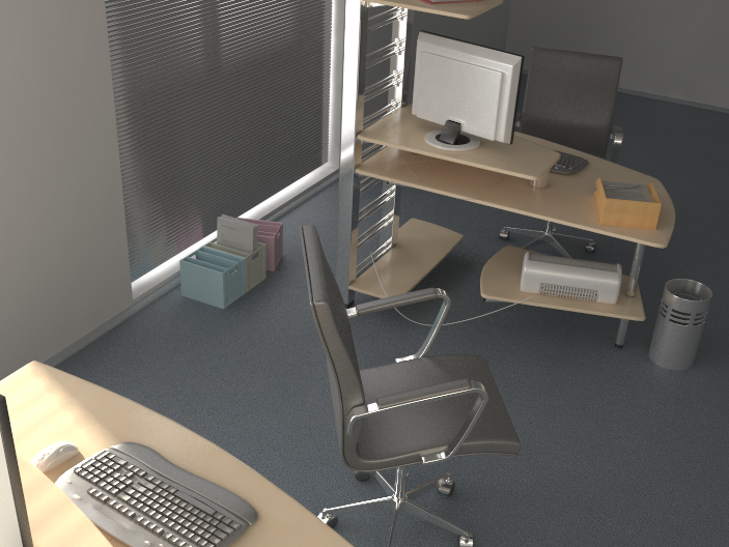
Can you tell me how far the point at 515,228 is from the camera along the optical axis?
204 inches

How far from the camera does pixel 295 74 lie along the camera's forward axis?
5.29 meters

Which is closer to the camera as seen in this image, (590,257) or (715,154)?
(590,257)

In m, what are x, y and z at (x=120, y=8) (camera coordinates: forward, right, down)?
(3.91, -1.01, -1.09)

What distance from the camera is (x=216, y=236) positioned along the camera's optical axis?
4.99 metres

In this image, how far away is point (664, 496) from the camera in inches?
132

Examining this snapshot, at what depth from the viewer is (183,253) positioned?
4800 millimetres

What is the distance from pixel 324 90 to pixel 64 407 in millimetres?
3514

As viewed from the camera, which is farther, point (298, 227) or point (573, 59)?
point (298, 227)

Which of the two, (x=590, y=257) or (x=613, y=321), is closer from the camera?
(x=613, y=321)

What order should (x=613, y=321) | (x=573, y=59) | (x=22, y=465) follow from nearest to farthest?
(x=22, y=465) → (x=613, y=321) → (x=573, y=59)

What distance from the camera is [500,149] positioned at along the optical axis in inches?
157

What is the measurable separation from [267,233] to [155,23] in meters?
1.16

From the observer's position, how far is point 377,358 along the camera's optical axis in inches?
162

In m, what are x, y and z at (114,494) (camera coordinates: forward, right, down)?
(2.18, -0.59, 0.52)

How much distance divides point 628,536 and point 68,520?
6.69 feet

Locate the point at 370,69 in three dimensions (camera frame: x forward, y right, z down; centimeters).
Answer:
(599, 4, -131)

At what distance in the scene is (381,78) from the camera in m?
6.16

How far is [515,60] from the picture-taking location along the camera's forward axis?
375 cm

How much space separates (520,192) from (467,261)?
105 cm

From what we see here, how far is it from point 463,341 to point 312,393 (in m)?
0.81

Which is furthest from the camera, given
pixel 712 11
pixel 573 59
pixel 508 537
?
pixel 712 11

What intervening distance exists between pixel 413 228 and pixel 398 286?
0.67m
